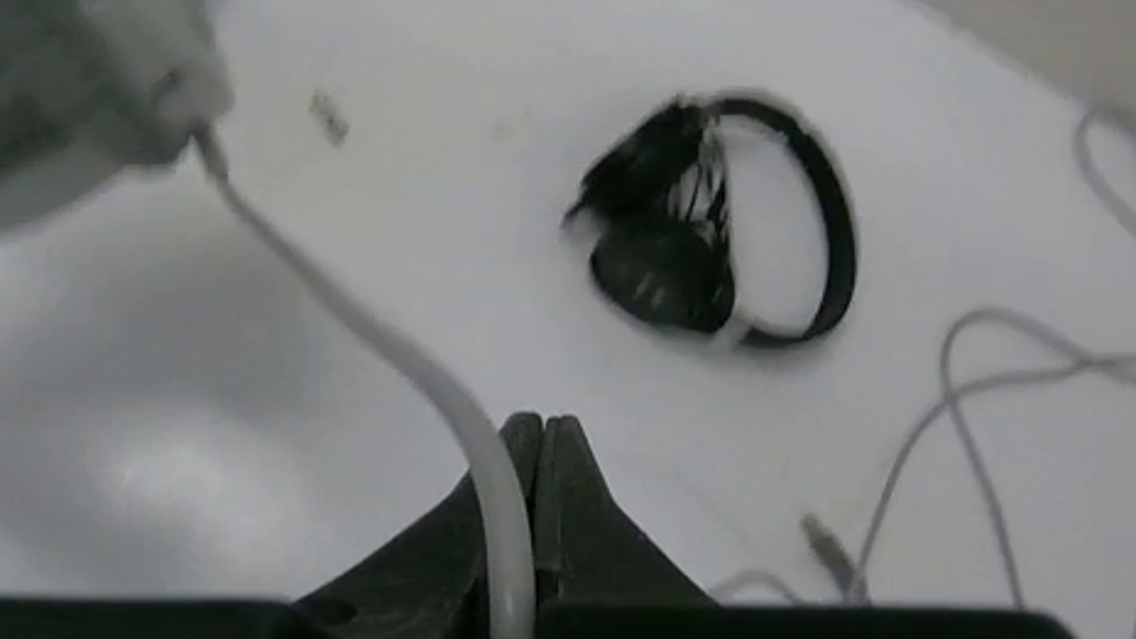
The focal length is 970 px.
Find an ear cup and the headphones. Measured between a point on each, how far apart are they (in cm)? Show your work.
Ear cup: at (659, 270), depth ≈ 50.1 cm
Headphones: at (652, 192), depth ≈ 51.6 cm
Difference in the image plane ≈ 4.3 cm
Depth difference = 51.6 - 50.1 = 1.5 cm
Total distance = sqrt(difference in the image plane^2 + depth difference^2) = sqrt(4.3^2 + 1.5^2) = 4.6 cm
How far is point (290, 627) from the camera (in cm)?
3.4
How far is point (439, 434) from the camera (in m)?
0.50
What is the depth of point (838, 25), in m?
0.66
